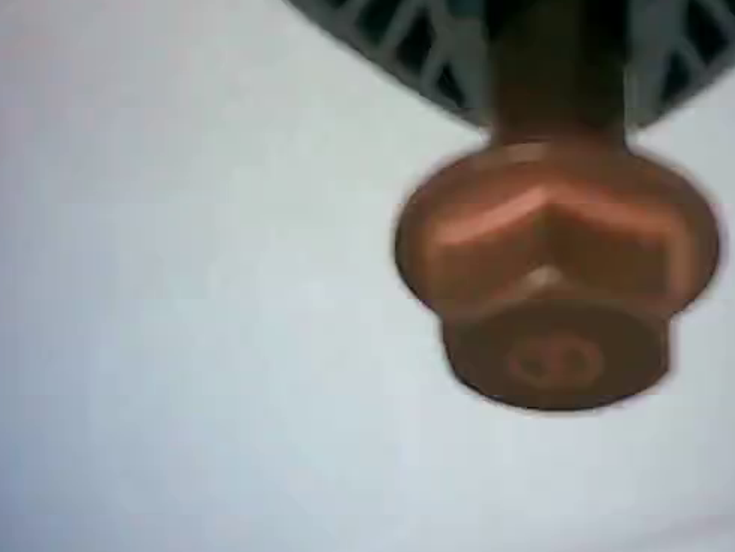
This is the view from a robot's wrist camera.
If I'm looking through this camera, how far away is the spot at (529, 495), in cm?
27.1 centimetres
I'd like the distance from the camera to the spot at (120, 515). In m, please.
0.298 metres
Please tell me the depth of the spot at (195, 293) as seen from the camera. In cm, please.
29.1 centimetres
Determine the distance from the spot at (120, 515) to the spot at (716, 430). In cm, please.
24.6 centimetres
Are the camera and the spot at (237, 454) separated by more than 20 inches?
no
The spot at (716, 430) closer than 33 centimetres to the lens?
yes
